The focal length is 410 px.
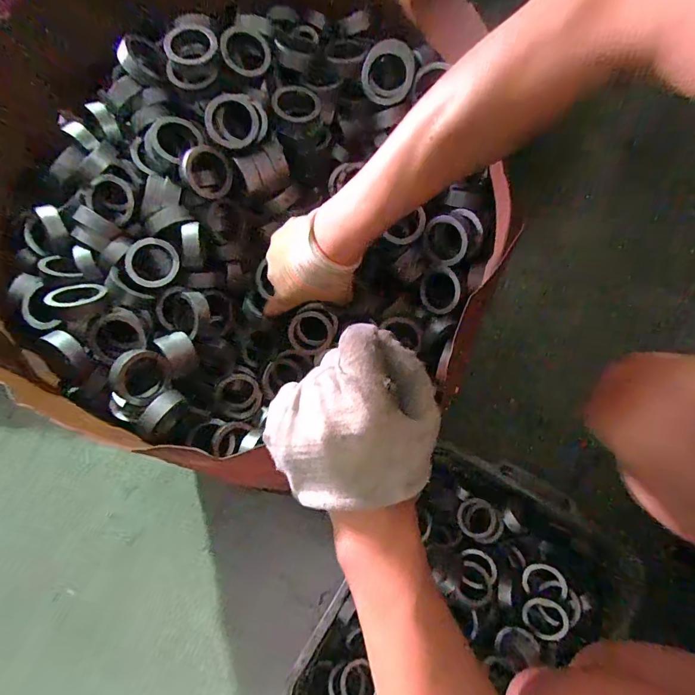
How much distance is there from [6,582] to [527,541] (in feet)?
2.91

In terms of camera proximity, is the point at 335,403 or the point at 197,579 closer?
the point at 335,403

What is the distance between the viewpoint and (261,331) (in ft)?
1.58

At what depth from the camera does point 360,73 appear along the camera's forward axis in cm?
44.6

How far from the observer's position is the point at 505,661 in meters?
0.49

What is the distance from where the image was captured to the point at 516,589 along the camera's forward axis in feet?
1.76

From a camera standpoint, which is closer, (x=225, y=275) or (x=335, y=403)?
(x=335, y=403)

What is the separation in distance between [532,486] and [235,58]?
636mm

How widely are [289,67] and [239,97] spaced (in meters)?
0.07

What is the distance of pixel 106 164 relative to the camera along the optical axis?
424 millimetres

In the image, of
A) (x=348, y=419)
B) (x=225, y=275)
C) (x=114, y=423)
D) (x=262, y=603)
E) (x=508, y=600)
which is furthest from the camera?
(x=262, y=603)

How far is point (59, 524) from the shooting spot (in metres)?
0.77

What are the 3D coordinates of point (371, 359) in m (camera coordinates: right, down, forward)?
(0.013, 0.007, 0.218)

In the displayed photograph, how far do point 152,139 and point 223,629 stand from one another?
685 millimetres

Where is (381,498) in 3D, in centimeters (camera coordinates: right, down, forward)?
(1.8, 8.2, 22.3)

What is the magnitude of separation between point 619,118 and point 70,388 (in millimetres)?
489

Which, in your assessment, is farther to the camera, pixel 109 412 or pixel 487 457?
pixel 487 457

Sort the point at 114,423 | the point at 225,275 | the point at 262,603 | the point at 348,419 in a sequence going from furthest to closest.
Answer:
1. the point at 262,603
2. the point at 225,275
3. the point at 114,423
4. the point at 348,419

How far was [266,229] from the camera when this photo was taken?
0.48m

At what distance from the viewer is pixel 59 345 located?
1.233 feet

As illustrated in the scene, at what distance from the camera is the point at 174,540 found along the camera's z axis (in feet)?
2.35

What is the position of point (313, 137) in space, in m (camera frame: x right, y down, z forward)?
(-0.039, -0.240, 0.468)

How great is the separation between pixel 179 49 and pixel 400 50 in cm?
22.7
